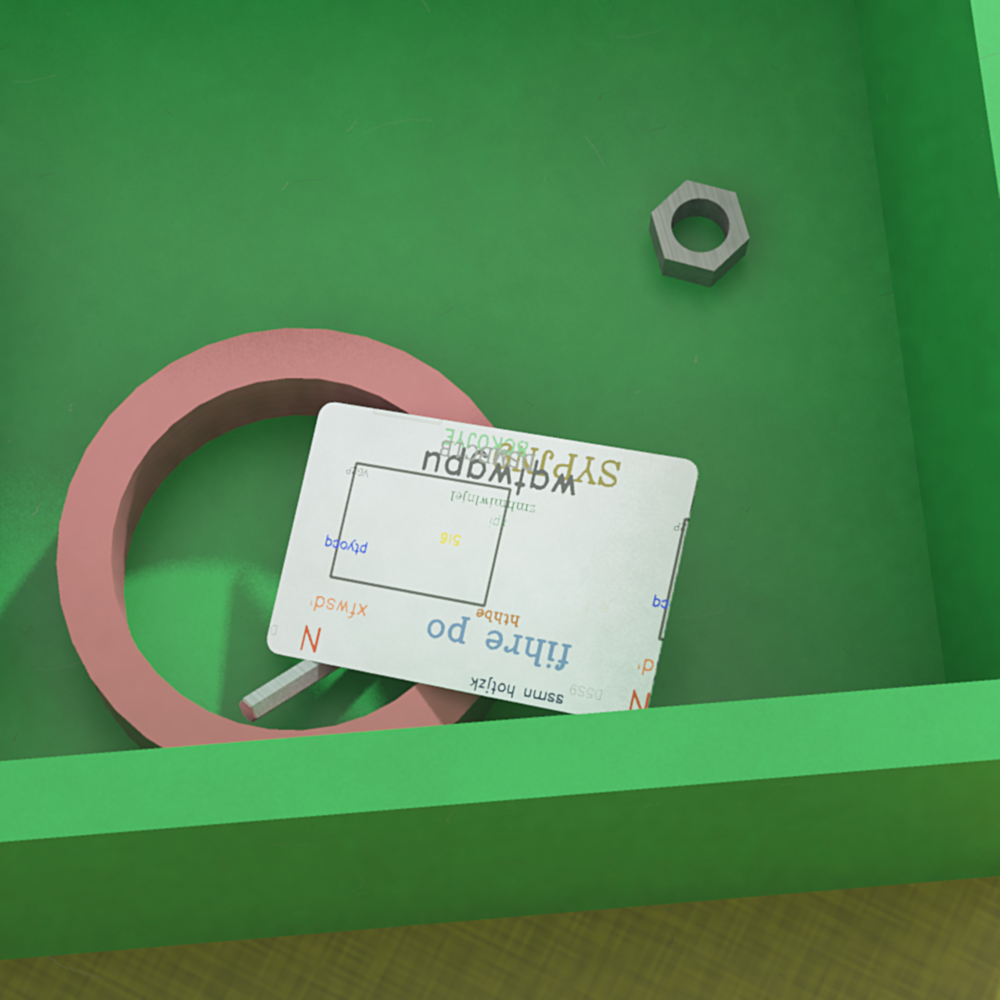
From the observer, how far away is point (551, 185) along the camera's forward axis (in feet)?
2.195

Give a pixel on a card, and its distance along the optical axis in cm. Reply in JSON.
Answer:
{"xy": [484, 559], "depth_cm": 60.9}

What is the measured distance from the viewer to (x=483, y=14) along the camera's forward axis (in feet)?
2.236

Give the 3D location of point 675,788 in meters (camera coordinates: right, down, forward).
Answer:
(0.030, 0.049, 0.511)

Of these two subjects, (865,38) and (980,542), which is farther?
(865,38)

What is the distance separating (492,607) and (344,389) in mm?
61

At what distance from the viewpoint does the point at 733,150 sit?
2.205ft

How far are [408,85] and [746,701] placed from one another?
0.710 ft

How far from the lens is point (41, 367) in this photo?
655mm

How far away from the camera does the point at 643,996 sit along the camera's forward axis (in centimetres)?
61.8

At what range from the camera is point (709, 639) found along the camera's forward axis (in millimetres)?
638

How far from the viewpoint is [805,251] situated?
665 mm

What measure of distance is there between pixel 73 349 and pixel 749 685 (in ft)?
0.540

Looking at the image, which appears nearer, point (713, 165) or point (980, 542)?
point (980, 542)

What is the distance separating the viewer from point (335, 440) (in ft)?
2.057

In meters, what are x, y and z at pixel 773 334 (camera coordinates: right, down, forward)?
(0.060, -0.036, 0.659)

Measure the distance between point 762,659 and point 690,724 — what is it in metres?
0.127

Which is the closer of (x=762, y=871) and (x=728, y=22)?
(x=762, y=871)
